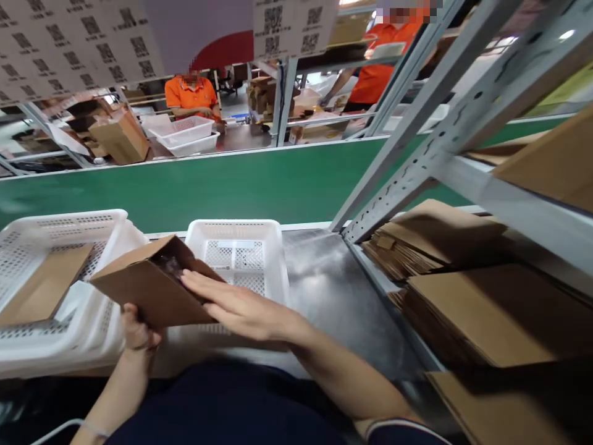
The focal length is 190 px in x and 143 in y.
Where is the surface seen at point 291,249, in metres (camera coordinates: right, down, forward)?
(-0.022, 0.143, 0.833)

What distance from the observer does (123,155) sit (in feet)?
3.345

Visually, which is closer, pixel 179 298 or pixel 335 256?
pixel 179 298

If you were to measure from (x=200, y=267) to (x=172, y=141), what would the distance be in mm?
1320

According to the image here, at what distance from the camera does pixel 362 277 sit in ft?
2.627

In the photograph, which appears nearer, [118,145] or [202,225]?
[202,225]

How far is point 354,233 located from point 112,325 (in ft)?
2.645

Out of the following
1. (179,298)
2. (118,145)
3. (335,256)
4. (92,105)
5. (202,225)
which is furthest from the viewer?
(92,105)

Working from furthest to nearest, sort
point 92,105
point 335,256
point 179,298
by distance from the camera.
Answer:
point 92,105 > point 335,256 > point 179,298

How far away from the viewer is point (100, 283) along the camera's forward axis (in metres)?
0.201

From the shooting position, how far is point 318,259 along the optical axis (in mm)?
823

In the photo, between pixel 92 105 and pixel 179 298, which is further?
pixel 92 105

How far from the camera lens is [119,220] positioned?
372mm

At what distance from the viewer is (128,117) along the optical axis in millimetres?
993

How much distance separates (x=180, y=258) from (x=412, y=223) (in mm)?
630

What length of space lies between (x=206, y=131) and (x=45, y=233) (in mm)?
1232

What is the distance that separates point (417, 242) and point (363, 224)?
0.162m

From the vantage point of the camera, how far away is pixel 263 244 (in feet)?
2.472

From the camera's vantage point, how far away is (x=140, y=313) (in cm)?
23.9

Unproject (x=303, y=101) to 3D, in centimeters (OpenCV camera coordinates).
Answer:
(5.4, -154.3, 204.3)

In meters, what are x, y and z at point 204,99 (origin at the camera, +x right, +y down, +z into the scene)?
(-0.693, -1.306, 1.395)

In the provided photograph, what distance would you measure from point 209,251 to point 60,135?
4.888ft

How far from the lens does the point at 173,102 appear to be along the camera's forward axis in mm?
1305
